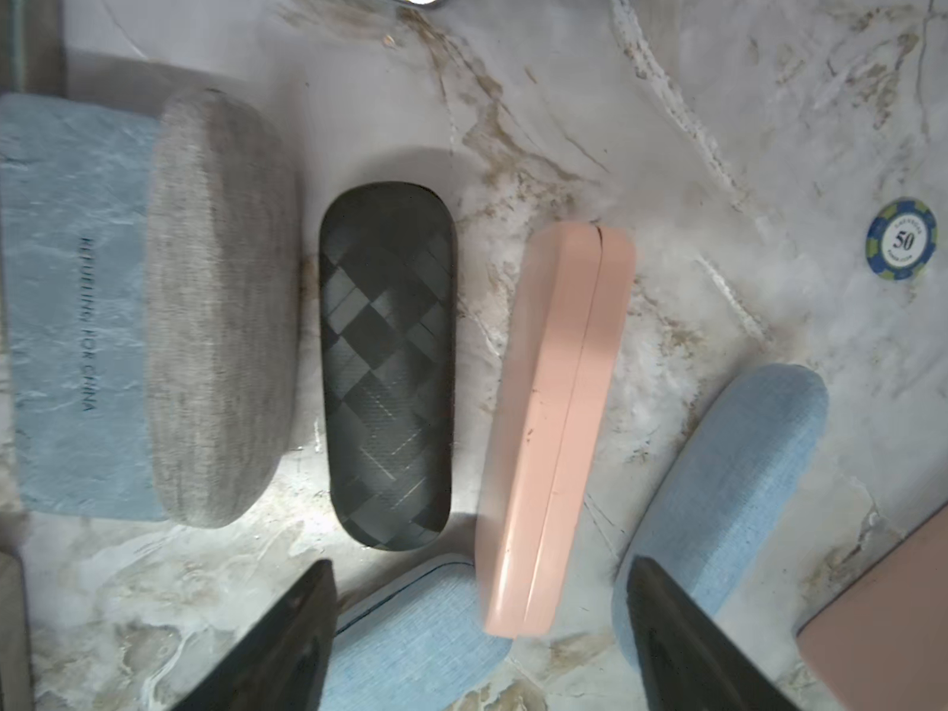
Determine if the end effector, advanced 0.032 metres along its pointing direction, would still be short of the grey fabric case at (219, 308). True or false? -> true
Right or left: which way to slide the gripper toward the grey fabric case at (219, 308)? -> left
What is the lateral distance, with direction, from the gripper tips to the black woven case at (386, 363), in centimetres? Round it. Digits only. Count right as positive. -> -4
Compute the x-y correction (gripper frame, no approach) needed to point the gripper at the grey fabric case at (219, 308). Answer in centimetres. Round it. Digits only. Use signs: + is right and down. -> (-9, -4)
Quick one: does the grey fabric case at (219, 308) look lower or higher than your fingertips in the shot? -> higher
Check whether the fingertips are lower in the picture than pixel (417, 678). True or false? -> false
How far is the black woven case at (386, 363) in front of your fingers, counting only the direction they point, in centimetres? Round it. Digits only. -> 9
